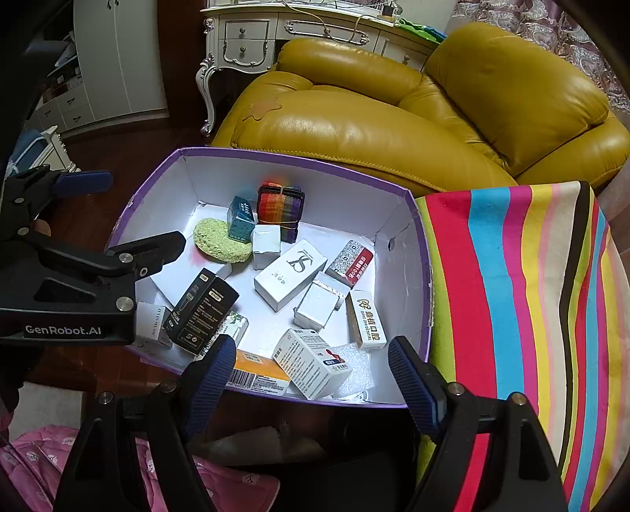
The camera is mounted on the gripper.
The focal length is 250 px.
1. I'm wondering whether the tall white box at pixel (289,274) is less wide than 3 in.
Yes
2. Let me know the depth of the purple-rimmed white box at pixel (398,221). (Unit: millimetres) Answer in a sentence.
The purple-rimmed white box at pixel (398,221) lies at roughly 276 mm from the camera.
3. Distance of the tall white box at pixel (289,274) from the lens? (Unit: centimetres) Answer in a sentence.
The camera is separated from the tall white box at pixel (289,274) by 27.8 cm.
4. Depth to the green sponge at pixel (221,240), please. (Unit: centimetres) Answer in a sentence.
The camera sees the green sponge at pixel (221,240) at a depth of 26.8 cm.
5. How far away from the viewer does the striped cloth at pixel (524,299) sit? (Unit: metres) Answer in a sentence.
The striped cloth at pixel (524,299) has a depth from the camera of 0.223 m.
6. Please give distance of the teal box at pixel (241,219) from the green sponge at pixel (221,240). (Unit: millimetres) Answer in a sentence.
Between the teal box at pixel (241,219) and the green sponge at pixel (221,240), the distance is 35 mm.
